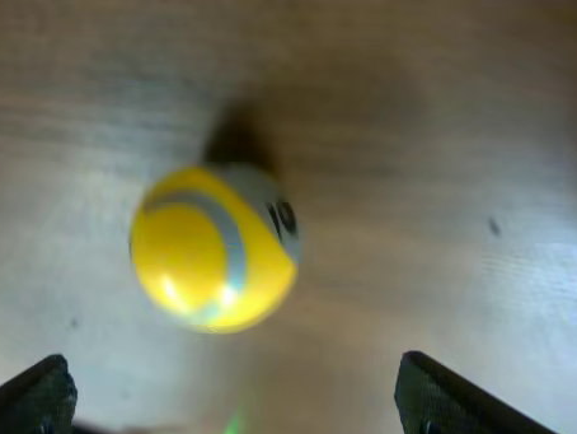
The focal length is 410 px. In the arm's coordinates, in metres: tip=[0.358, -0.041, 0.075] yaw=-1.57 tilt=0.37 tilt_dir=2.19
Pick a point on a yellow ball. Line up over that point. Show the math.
Yellow ball: pixel (214, 229)
Where the gripper would land: (275, 266)
Gap right in the picture ≈ -0.018 m
Gap up in the picture ≈ 0.011 m
Picture right, in the arm's axes = (cos(yaw), sin(yaw)) = (cos(-1.57), sin(-1.57)) = (0.001, -1.000)
Picture up, in the arm's axes = (-sin(yaw), cos(yaw)) = (1.000, 0.001)
Move = gap right * picture right + gap up * picture up = -0.018 * (0.001, -1.000) + 0.011 * (1.000, 0.001) = (0.011, 0.018) m
Target = tip + move = (0.358, -0.041) + (0.011, 0.018) = (0.369, -0.023) m
Length of the move = sqrt(0.011^2 + 0.018^2) = 0.021 m
Lined up before the move (within 0.02 m)? 0.021 >= 0.02, so no
